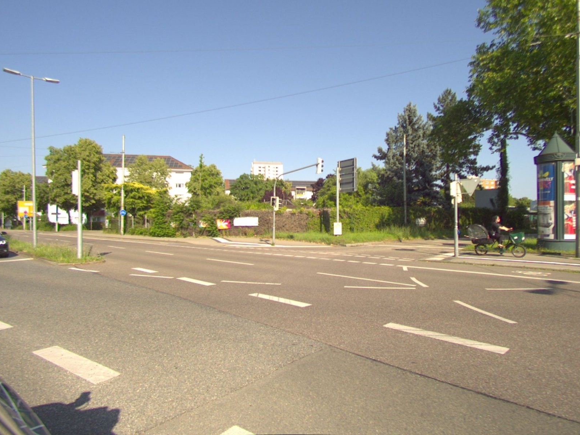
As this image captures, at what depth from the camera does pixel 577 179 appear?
1448cm

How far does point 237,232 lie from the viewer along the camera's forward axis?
103 ft

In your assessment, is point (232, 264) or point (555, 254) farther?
point (555, 254)

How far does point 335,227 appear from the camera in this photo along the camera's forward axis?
31.0 m

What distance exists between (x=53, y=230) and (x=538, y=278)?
72.6 metres

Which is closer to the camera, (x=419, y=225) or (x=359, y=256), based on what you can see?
(x=359, y=256)

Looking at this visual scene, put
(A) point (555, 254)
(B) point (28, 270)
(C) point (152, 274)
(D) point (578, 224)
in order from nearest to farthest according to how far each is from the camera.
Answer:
1. (C) point (152, 274)
2. (B) point (28, 270)
3. (D) point (578, 224)
4. (A) point (555, 254)

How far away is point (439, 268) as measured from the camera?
11.6 m

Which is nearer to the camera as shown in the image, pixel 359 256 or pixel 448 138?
pixel 359 256

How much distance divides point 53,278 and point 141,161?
67.6 meters

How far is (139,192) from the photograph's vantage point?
40.4 meters

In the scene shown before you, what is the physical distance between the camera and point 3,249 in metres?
15.2

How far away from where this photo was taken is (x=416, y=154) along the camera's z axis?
39899 mm

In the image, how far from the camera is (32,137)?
60.7 feet

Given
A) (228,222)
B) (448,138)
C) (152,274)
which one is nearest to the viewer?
(152,274)

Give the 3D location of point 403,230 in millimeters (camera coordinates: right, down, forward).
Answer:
(9173, 1017, 29113)

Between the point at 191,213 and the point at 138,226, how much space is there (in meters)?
10.1

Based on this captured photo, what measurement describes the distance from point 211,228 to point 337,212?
11.1 m

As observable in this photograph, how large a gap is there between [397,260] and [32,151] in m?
18.5

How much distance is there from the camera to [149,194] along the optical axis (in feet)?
134

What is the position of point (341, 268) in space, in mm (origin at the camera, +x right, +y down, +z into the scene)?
(1652, 1565, 11476)

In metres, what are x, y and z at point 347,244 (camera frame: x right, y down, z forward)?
(3.86, 1.74, 24.06)

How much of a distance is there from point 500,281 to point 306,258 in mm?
7738
